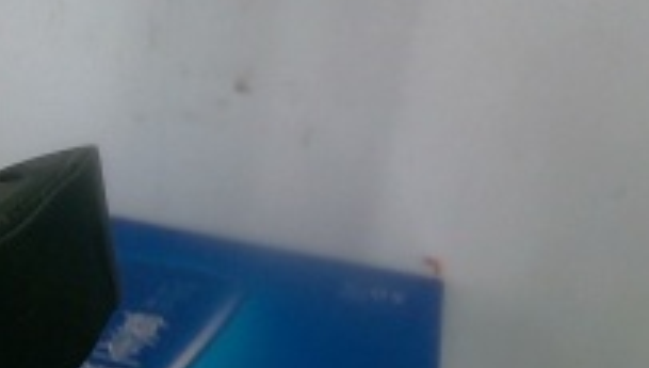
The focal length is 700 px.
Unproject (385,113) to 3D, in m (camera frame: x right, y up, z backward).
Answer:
(0.031, 0.035, -0.345)

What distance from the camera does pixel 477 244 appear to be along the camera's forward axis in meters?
0.36

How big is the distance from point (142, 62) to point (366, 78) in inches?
4.51

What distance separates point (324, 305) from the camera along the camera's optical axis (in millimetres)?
329

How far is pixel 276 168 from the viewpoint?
36.5 cm

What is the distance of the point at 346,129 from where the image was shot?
35.2cm

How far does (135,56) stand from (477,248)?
0.20 m

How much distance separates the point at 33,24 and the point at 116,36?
4.4cm

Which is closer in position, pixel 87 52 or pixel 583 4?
pixel 583 4

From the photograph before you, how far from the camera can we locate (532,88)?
32.8 centimetres

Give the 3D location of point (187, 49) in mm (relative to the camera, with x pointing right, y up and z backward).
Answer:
(-68, 68, -352)

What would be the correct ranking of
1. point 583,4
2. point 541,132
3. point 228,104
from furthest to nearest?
1. point 228,104
2. point 541,132
3. point 583,4

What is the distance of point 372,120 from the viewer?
0.35 metres

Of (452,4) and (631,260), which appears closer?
(452,4)

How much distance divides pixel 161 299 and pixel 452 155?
153 mm

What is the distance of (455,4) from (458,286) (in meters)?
0.15

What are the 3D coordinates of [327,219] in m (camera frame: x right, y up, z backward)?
(0.002, -0.018, -0.370)

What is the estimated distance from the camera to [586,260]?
1.156 feet

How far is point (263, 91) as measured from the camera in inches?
13.88

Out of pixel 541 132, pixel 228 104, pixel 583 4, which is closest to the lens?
pixel 583 4

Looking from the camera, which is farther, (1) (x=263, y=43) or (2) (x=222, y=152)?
(2) (x=222, y=152)

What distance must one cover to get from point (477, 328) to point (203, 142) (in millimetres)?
177

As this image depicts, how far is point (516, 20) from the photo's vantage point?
31.9 cm
